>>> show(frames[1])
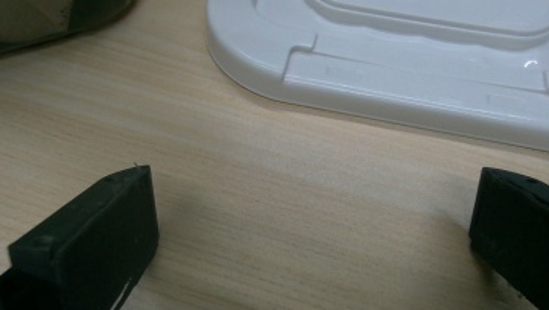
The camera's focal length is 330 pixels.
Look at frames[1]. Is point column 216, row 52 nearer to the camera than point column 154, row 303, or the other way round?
point column 154, row 303
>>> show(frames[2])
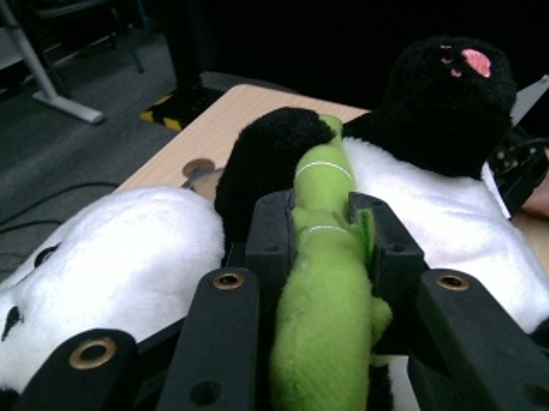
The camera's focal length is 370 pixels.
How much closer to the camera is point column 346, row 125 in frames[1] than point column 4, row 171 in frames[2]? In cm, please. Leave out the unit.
149.6
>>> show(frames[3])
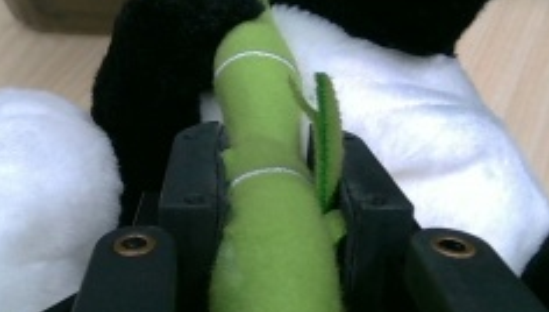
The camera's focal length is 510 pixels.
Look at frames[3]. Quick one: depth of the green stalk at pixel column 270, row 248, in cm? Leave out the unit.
7.4
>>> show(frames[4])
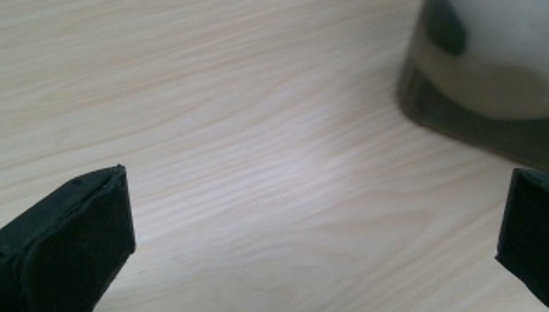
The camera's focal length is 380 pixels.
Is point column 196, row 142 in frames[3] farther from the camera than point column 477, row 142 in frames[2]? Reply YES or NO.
NO
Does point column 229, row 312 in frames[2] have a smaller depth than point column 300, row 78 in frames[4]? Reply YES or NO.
YES
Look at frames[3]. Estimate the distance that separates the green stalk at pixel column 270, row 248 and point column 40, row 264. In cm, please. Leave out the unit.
4.5
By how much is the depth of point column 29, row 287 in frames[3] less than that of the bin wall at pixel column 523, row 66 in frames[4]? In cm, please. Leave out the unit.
11.0
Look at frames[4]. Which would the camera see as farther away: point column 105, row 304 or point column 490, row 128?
point column 490, row 128
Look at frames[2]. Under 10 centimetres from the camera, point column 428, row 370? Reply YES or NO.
YES
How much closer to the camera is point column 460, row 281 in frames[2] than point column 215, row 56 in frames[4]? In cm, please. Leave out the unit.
22.0
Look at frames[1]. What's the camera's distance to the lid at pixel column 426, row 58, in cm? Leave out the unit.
12.5
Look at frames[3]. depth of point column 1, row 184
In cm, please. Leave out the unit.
9.2
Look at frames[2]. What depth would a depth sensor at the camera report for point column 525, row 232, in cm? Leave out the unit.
44.5
